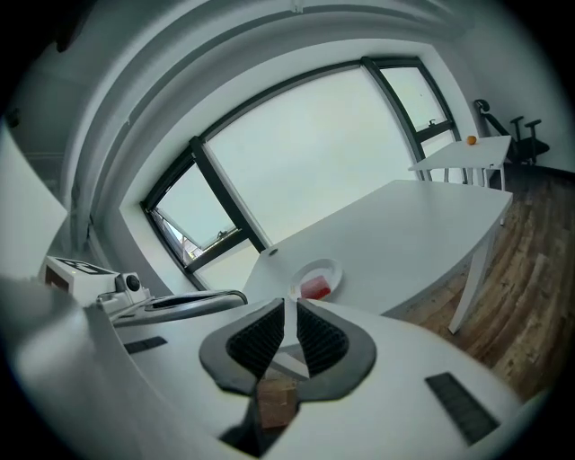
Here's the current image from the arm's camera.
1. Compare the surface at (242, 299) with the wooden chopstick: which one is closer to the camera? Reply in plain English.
No wooden chopstick in view, so I can't say.
2. Estimate the distance between the camera and the plate. Report lengths in mm. Reply in plain English.
347 mm.
